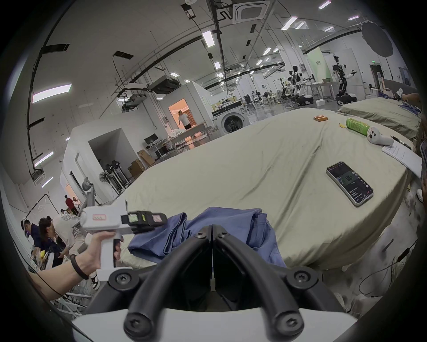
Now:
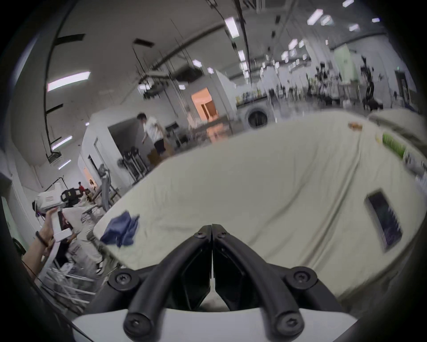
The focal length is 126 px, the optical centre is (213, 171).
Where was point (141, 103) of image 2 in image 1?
[120, 116]
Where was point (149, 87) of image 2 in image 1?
[127, 100]
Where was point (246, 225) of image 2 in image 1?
[223, 206]
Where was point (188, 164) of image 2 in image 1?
[170, 170]
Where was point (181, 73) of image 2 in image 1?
[159, 84]
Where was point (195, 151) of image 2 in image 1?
[176, 158]
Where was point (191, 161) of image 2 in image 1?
[173, 167]
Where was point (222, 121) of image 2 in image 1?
[200, 129]
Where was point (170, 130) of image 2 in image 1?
[149, 141]
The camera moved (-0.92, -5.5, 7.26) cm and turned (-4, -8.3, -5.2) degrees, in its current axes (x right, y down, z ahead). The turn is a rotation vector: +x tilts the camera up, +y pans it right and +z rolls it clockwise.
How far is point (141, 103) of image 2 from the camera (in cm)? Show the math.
Match in image 1: (120, 116)
Lens distortion: too large to triangulate
Depth ≈ 500.0 cm
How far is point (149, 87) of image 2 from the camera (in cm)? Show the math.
Match in image 1: (127, 100)
Lens distortion: too large to triangulate
Depth ≈ 504.0 cm
